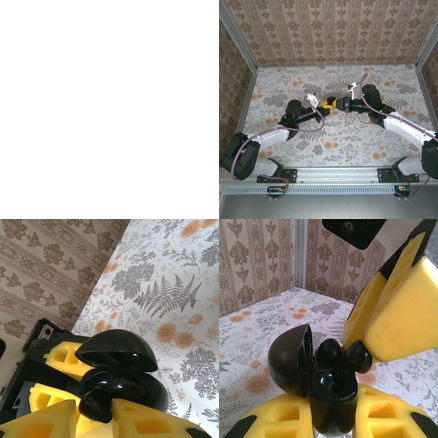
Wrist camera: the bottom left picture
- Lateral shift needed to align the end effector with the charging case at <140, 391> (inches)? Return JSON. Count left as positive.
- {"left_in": -0.9}
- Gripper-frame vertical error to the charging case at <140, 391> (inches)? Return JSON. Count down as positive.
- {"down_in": -0.3}
